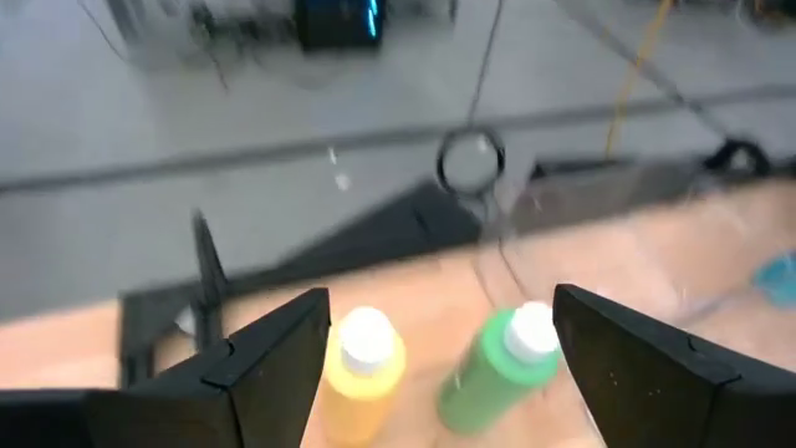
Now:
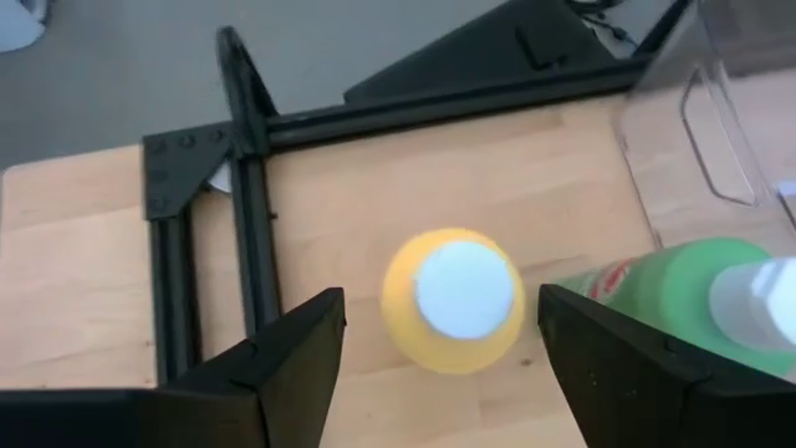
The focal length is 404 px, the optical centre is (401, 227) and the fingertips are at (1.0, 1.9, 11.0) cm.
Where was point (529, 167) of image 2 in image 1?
[420, 300]
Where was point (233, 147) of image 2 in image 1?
[197, 296]
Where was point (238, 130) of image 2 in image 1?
[203, 282]
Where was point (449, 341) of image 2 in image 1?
[363, 366]
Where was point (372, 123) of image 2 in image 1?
[305, 272]
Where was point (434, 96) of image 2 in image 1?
[348, 252]
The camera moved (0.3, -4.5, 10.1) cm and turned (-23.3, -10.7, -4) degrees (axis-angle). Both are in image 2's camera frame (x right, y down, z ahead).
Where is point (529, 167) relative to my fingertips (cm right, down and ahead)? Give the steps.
Match in image 1: (420, 300)
Lens distortion: small
Corrected for the turn = (420, 300) rotated by (23.3, 10.7, 4) degrees = (499, 137)
Disparity in x = 499 - 529 = -30 px
Pixels from centre = 499 - 401 = 98 px
Depth = (focal length · move right - pixels from centre · move ahead) / disparity = (404 · 0.3 - 98 · 10.1) / (-30) = (121.2 - 989.8) / (-30) = -868.6 / (-30) = 29.0 cm
Right of the camera = (x - centre x) · depth / focal length = (529 - 401) · 29.0 / 404 = 9.2 cm
Down from the camera = (y - centre y) · depth / focal length = (167 - 227) · 29.0 / 404 = -4.3 cm
Offset = (right, down, depth) - fingertips = (9.2, -4.3, 29.0) - (1.0, 1.9, 11.0) = (8.2, -6.2, 18.0) cm
Between the fingers? no
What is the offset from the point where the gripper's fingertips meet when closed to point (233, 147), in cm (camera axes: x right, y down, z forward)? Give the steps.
Match in image 1: (197, 296)
Lens distortion: small
Corrected for the turn = (197, 296) rotated by (23.3, 10.7, 4) degrees = (284, 119)
Disparity in x = 284 - 233 = 51 px
Pixels from centre = 284 - 401 = -117 px
Depth = (focal length · move right - pixels from centre · move ahead) / disparity = (404 · 0.3 - (-117) · 10.1) / 51 = (121.2 - (-1181.7)) / 51 = 1302.9 / 51 = 25.5 cm
Right of the camera = (x - centre x) · depth / focal length = (233 - 401) · 25.5 / 404 = -10.6 cm
Down from the camera = (y - centre y) · depth / focal length = (147 - 227) · 25.5 / 404 = -5.0 cm
Offset = (right, down, depth) - fingertips = (-10.6, -5.0, 25.5) - (1.0, 1.9, 11.0) = (-11.6, -6.9, 14.5) cm
Between the fingers? no
